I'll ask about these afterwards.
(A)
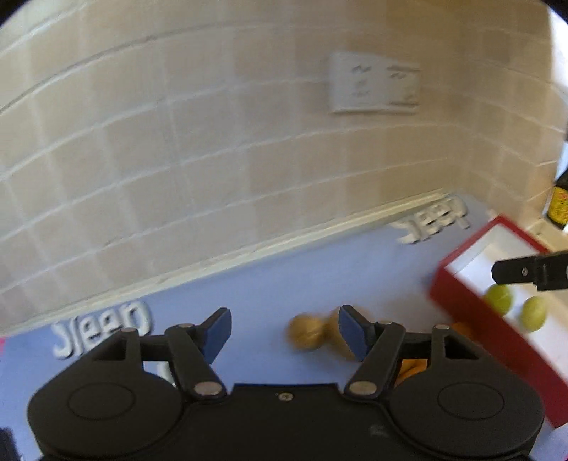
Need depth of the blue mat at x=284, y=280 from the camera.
35.8 cm
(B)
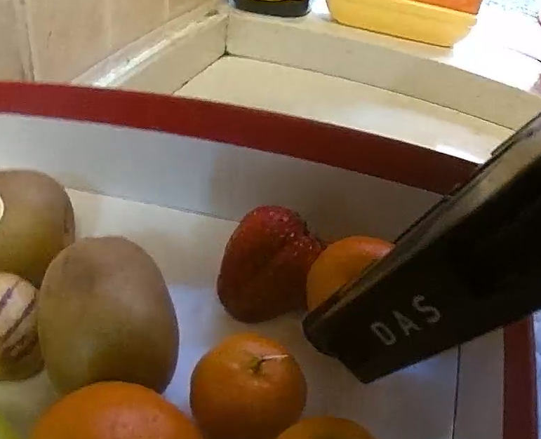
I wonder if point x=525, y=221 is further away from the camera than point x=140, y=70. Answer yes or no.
no
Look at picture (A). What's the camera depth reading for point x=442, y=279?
28.6 cm
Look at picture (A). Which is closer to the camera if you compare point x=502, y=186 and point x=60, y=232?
point x=60, y=232
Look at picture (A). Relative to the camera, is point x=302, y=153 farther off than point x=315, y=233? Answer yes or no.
no
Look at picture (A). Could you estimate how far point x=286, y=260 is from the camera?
38.5 cm
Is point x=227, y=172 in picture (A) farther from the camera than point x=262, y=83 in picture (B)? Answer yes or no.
no
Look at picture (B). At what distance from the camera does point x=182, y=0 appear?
40.9 cm
